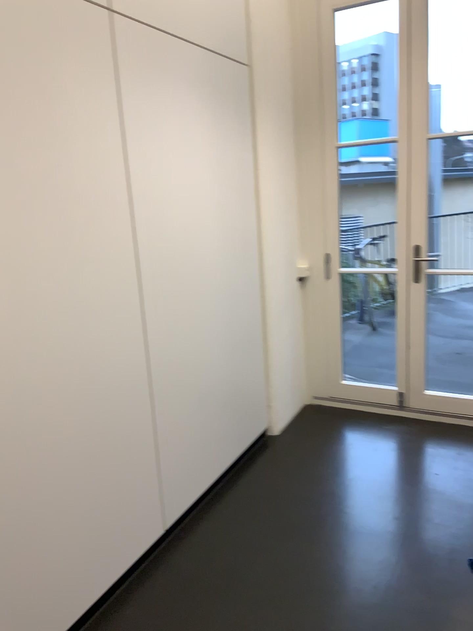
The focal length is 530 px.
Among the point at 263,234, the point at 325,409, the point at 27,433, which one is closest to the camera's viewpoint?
the point at 27,433

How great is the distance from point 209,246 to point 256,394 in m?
1.02

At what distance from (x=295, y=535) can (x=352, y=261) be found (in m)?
1.88

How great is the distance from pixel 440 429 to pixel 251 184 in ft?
6.13

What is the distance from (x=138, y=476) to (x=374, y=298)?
6.92ft

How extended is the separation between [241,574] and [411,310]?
189 cm

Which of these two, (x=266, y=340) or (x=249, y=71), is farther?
(x=266, y=340)

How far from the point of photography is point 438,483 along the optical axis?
2.64 m

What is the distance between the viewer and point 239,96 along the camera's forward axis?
2791mm

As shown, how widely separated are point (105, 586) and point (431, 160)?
2.72m

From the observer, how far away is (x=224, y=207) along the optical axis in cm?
268

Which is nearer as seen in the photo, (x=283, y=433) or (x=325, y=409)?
(x=283, y=433)

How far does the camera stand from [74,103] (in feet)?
5.69

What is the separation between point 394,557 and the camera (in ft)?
6.97

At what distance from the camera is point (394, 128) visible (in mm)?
3090

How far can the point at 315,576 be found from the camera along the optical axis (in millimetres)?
2041

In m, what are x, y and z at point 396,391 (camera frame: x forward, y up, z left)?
(3.41, -0.54, -1.04)

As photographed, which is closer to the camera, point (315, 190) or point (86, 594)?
point (86, 594)

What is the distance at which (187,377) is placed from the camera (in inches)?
96.3

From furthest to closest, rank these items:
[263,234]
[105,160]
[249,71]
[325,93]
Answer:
[325,93] > [263,234] > [249,71] > [105,160]

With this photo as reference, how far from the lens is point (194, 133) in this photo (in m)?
2.40

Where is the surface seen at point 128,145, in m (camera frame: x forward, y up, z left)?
(2.00, 0.62, 0.41)

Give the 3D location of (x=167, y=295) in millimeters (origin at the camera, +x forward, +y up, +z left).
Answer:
(2258, 55, 291)
